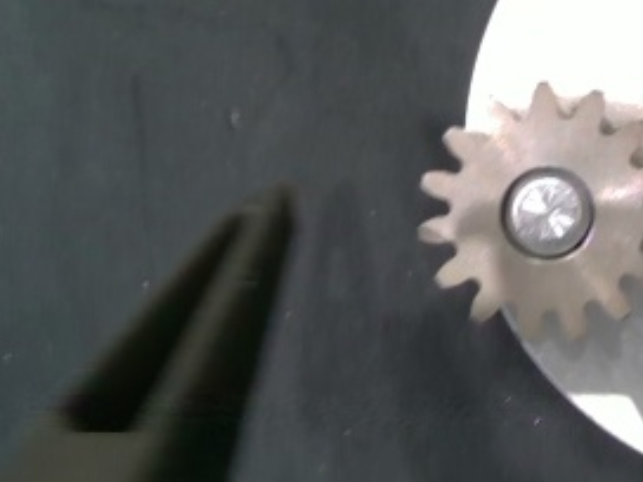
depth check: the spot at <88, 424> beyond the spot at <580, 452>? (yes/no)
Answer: No
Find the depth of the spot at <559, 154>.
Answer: 11.2 centimeters
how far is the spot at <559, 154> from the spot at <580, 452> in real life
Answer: 7.8 centimeters
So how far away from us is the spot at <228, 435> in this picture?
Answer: 10.1 centimeters
